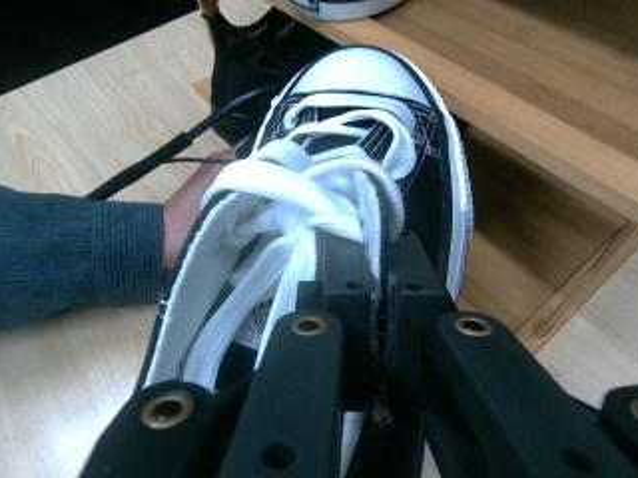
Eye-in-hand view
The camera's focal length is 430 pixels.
(1) Relative to the point at (323, 257), how far back does the point at (92, 441) sit? Measure in cm. Reply in plain English.
Solution: My estimate is 21.0 cm.
(2) What distance is the sneaker at (329, 200) from the camera at? Measure in cm. Reply in plain English.
Solution: Close to 11.4 cm.
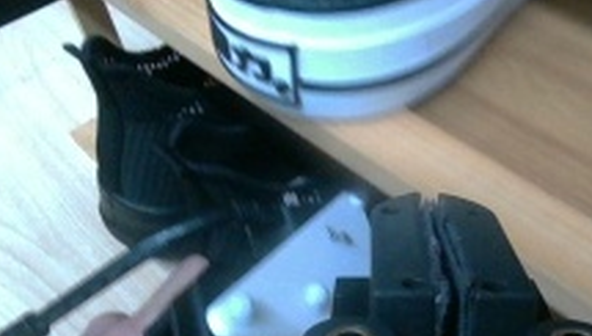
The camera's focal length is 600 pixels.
(3) Relative to the point at (216, 100), how far back does the point at (48, 227) sit? Measure in cm. Reply in plain English.
Solution: My estimate is 9.2 cm.
(4) What distance is the point at (513, 117) from the camera at? Measure in cm. Reply in plain English.
Solution: Close to 15.8 cm.
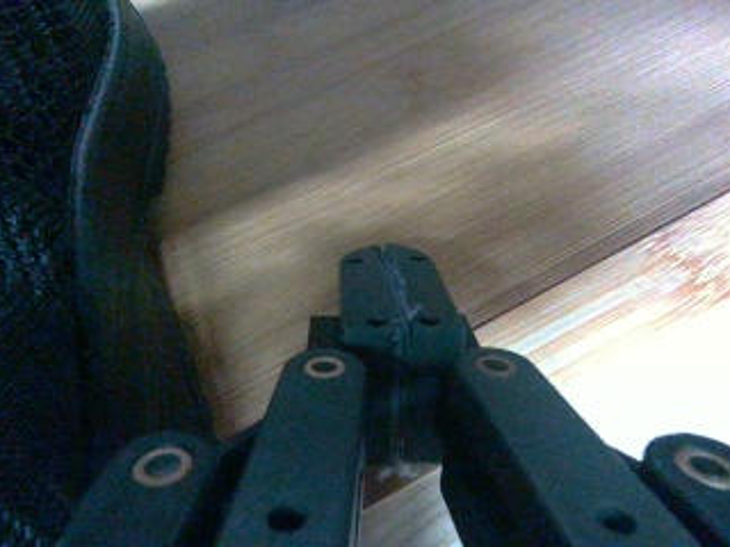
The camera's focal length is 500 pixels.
(5) Relative to the point at (46, 311), how far back does the point at (662, 217) sit? Measure in cm. Reply in plain English.
Solution: My estimate is 4.2 cm.
(6) What distance is the point at (181, 372) from the camera at? Measure in cm. Reply in plain English.
Solution: Close to 10.7 cm.
